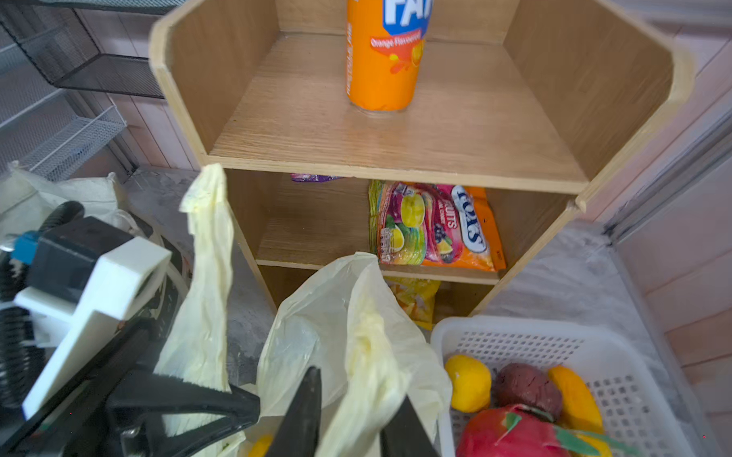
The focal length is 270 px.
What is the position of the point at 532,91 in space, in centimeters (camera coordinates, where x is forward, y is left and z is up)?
(29.7, -17.5, 13.6)

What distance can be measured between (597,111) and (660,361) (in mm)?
491

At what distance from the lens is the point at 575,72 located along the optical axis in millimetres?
239

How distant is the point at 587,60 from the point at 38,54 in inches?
27.13

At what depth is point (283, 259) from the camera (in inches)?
13.08

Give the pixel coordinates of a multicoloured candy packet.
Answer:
(432,226)

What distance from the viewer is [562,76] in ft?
0.837

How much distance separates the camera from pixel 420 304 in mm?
445

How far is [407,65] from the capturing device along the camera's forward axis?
21.8 centimetres

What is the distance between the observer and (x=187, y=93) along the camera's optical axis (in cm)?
18.1

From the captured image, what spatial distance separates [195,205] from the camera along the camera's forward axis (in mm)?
117

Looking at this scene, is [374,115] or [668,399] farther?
[668,399]

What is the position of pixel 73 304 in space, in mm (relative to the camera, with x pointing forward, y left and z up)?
(122, 142, -35)

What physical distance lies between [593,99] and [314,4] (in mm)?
321

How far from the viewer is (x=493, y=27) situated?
1.167 ft

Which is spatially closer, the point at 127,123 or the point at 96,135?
the point at 96,135

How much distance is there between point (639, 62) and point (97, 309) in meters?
0.342

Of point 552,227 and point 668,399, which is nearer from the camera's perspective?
point 552,227
